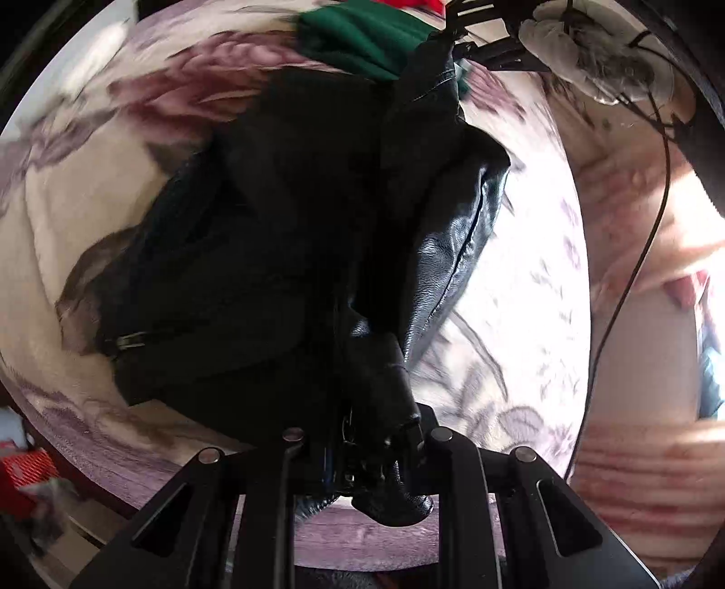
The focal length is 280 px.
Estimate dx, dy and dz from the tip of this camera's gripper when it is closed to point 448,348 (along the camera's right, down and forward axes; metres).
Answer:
(0.085, 0.010, 0.142)

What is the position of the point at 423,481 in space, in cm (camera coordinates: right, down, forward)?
(1.7, 5.1, 6.6)

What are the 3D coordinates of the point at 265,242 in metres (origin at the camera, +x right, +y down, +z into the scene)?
(-0.076, -0.048, 0.199)

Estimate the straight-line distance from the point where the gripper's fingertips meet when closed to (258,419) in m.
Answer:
0.102

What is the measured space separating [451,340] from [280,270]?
18.1 cm

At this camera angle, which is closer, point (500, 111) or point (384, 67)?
point (384, 67)

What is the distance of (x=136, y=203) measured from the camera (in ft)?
0.676

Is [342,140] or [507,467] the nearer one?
[507,467]

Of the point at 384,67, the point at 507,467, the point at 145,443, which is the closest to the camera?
the point at 507,467

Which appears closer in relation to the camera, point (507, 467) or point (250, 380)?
point (507, 467)

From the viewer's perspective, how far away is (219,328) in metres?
0.185

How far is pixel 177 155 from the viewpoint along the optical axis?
22.7 cm

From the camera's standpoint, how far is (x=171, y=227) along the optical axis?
0.624ft

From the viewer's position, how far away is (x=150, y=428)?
168mm

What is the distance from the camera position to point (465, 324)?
0.937 ft

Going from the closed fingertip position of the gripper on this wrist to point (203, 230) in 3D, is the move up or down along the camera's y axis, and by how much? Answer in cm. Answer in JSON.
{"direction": "up", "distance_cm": 9.6}

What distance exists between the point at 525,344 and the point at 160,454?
41.5 cm

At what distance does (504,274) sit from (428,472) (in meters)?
0.312

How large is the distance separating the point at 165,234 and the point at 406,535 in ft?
1.220

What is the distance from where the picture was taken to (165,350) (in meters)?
0.175

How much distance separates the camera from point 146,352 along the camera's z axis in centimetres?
17.1

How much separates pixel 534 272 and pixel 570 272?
12.0 centimetres

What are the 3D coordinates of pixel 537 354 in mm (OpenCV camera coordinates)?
(228, 66, 312)

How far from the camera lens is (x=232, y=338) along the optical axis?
184 millimetres

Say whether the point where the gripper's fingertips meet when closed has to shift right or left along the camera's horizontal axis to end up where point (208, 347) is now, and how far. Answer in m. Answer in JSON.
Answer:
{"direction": "left", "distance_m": 0.116}

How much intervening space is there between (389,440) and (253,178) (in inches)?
8.53

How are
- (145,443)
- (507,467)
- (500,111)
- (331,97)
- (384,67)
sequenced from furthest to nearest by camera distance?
(500,111) > (384,67) > (331,97) > (145,443) > (507,467)
